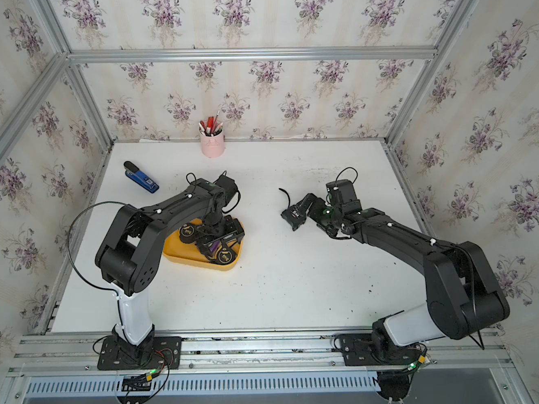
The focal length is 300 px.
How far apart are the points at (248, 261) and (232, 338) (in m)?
0.21
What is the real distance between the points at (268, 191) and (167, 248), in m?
0.39
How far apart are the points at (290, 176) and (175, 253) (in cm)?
49.4
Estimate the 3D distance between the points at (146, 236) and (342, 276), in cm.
63.3
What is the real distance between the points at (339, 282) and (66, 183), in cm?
92.5
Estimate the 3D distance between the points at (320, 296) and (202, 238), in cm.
37.1
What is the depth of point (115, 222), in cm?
51.3
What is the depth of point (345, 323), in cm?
79.9
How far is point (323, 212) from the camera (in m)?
0.81
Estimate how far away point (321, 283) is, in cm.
86.5
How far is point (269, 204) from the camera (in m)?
1.03
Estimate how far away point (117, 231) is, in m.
0.51
